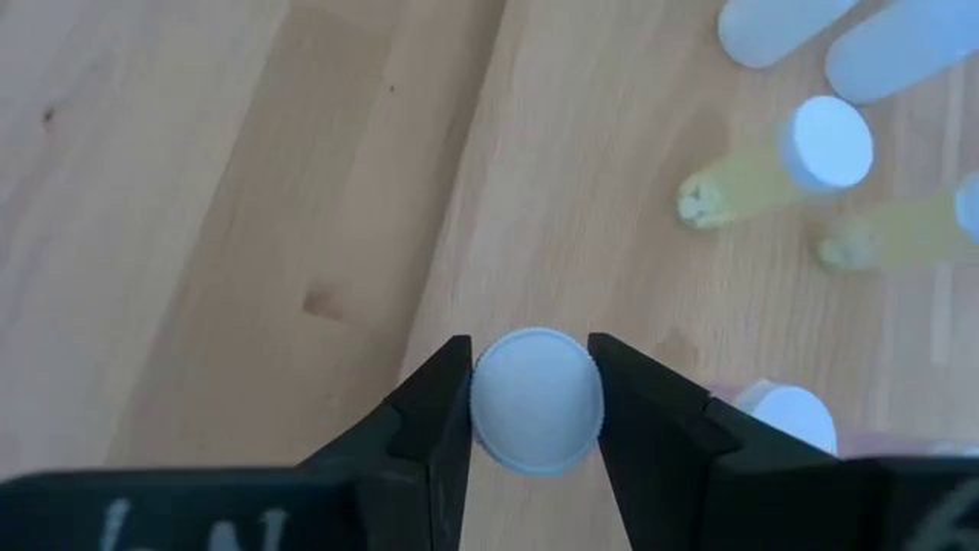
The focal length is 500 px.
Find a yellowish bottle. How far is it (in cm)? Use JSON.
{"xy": [806, 161], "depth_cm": 13.3}
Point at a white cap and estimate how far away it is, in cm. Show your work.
Pixel: (536, 397)
Endpoints: (536, 328), (536, 475)
Size in pixels = 475 − 328 = 147 px
Actual size ≈ 2.7 cm
Depth = focal length × actual size / size in pixels = 500 × 2.7 / 147 = 9.2 cm
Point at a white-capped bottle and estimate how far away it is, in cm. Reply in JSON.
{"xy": [915, 39], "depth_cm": 18.6}
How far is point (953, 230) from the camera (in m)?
0.151
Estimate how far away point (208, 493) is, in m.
0.034
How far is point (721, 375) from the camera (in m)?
0.185
